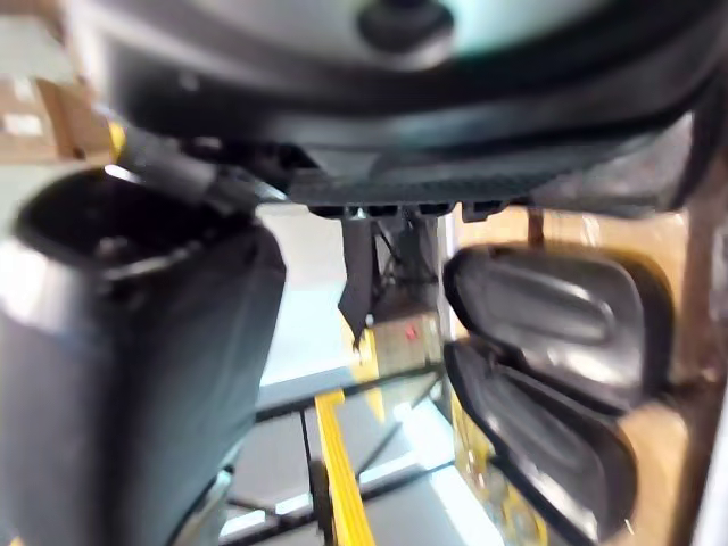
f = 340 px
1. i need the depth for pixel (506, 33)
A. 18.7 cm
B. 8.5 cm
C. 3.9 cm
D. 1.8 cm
C.
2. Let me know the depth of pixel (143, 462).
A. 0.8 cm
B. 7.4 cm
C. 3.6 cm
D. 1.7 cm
B.
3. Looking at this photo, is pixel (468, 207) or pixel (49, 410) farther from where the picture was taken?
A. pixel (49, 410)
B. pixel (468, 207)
B.
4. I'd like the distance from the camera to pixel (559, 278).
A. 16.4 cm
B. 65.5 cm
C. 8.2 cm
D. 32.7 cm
D.
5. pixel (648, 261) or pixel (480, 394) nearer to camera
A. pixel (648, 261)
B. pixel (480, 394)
A.
